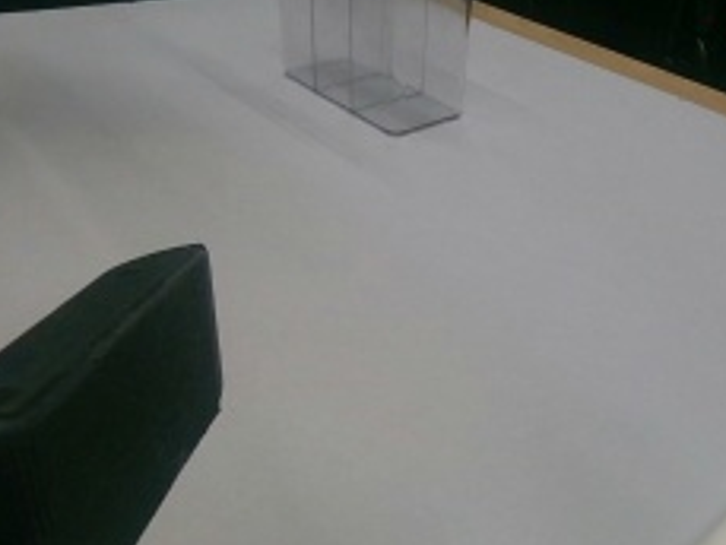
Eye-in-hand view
Of pixel column 163, row 144 and pixel column 521, row 337, which sits deeper in the scene?
=> Pixel column 163, row 144.
Pixel column 103, row 118 and pixel column 150, row 17: how much farther off is the second one?
=> 16.5 centimeters.
Give me the depth of pixel column 562, row 324.
=> 27.3 centimeters.
Please report the distance between the lens and pixel column 274, row 255.
=> 31.0 centimeters.
Would you say pixel column 302, row 4 sits under 69 centimeters away from the camera?
=> Yes.
